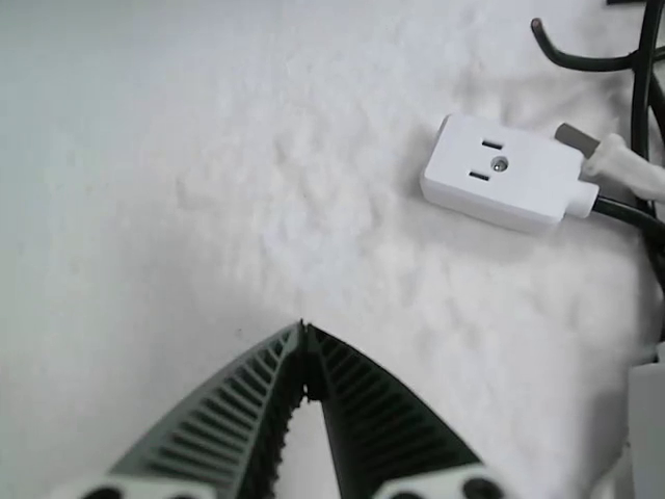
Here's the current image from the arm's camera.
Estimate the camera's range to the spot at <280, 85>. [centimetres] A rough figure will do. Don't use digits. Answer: Twenty-two centimetres.
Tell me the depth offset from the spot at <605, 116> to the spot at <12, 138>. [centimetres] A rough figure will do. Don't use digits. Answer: Nine centimetres.
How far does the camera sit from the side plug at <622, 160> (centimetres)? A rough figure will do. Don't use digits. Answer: Fifteen centimetres.
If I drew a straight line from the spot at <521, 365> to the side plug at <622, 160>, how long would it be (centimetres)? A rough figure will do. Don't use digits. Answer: Seven centimetres.
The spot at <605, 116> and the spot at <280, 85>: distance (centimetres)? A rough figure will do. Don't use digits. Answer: Fourteen centimetres.
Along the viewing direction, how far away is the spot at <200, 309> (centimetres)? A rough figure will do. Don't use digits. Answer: Twenty centimetres.
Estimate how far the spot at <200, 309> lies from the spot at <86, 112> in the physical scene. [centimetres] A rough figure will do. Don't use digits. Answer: Fourteen centimetres.
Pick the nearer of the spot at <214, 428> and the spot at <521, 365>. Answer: The spot at <214, 428>.
